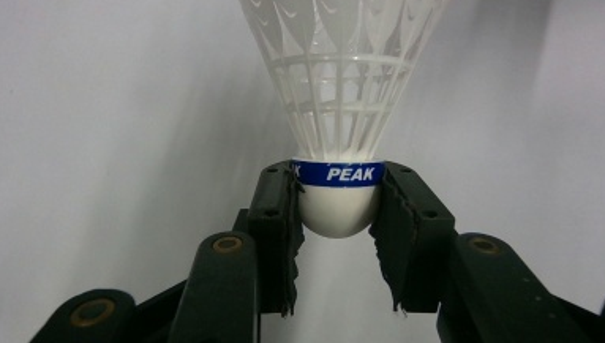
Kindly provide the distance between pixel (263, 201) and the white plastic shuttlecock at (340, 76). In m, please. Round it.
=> 0.03 m
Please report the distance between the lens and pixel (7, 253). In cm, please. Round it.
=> 17 cm
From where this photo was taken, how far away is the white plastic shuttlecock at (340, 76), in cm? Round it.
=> 7 cm
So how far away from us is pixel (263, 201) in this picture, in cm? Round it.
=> 8 cm
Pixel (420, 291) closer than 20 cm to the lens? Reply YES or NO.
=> YES
